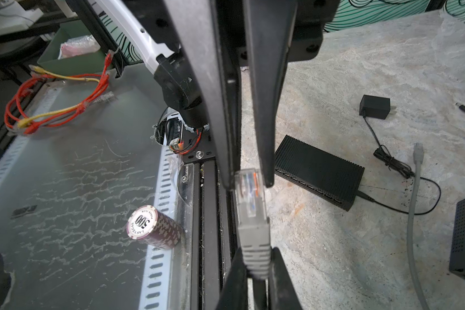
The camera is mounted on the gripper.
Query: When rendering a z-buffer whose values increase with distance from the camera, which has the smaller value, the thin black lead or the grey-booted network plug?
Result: the grey-booted network plug
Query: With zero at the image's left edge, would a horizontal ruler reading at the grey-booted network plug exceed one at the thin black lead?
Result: no
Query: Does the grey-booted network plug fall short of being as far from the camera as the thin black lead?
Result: yes
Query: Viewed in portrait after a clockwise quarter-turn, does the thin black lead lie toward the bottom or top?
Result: bottom
